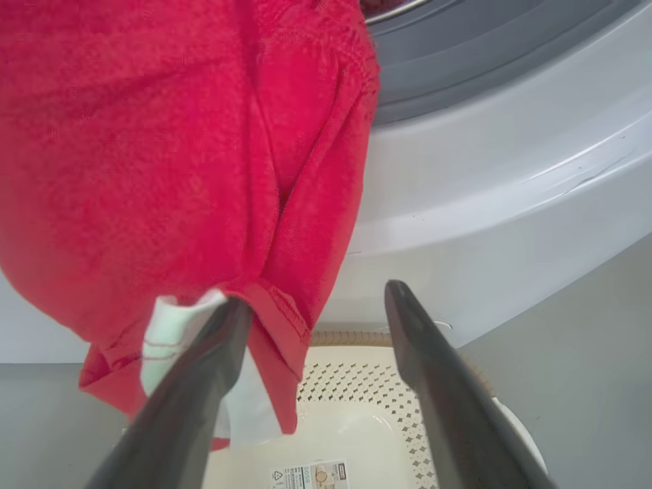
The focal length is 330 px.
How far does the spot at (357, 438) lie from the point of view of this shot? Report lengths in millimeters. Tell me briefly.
Along the camera's viewing axis, the spot at (357, 438) is 369 mm out.
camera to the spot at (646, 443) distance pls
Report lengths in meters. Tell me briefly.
From the viewpoint of this photo, the spot at (646, 443) is 0.47 m away.
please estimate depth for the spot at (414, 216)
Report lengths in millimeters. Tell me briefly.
The depth of the spot at (414, 216) is 202 mm.
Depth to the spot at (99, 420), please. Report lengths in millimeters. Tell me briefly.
The estimated depth of the spot at (99, 420) from the camera is 323 mm.
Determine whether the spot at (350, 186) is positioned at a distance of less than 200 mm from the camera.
Yep.
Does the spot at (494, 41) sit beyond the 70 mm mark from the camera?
Yep.
